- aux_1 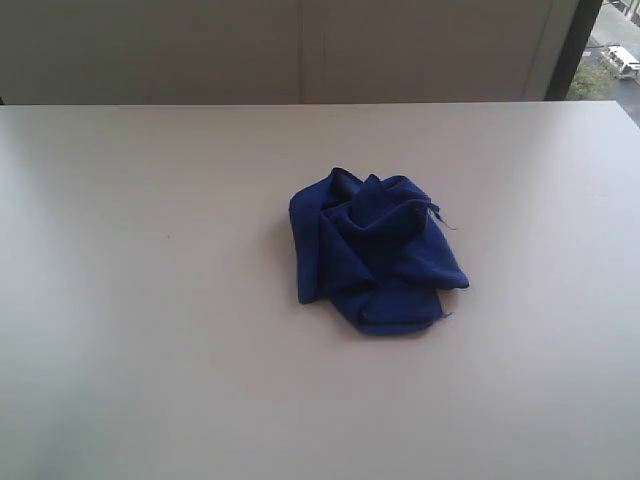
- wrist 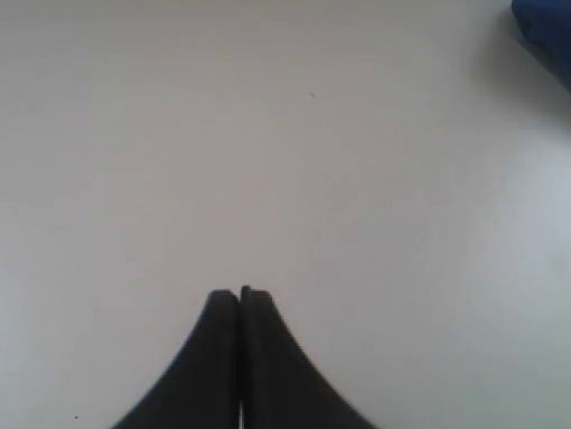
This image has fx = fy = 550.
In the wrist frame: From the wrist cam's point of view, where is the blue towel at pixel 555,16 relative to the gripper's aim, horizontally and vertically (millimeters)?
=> right 243 mm and up 43 mm
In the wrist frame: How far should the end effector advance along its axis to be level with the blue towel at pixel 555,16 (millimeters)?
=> 335 mm
